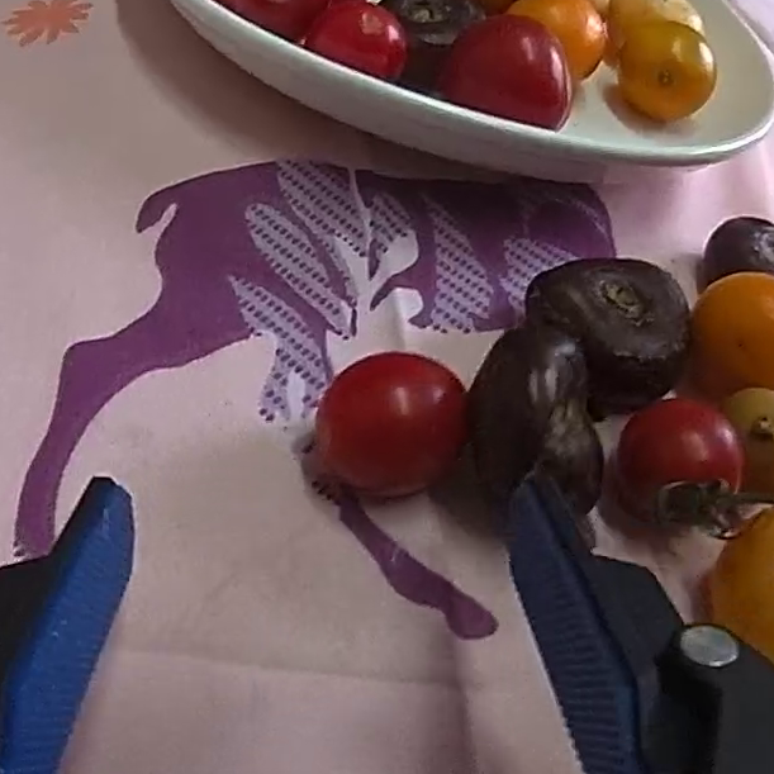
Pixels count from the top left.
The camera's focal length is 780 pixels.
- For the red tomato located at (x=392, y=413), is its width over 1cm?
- Yes
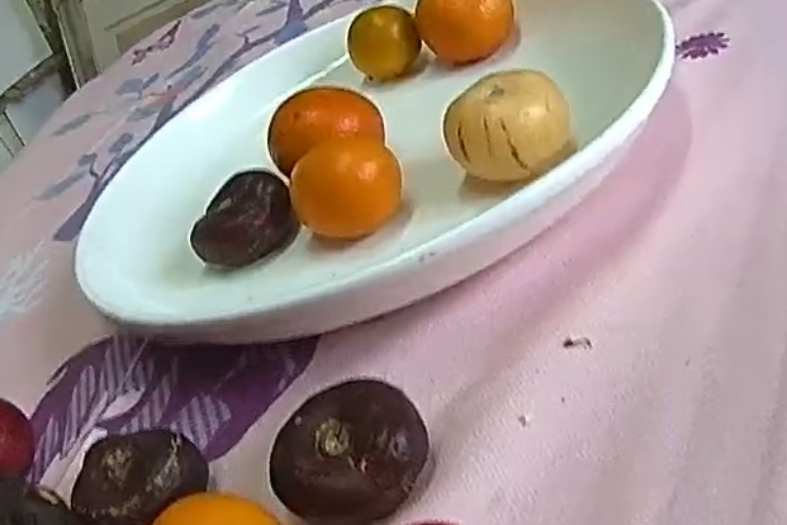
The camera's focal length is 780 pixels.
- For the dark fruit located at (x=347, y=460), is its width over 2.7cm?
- Yes
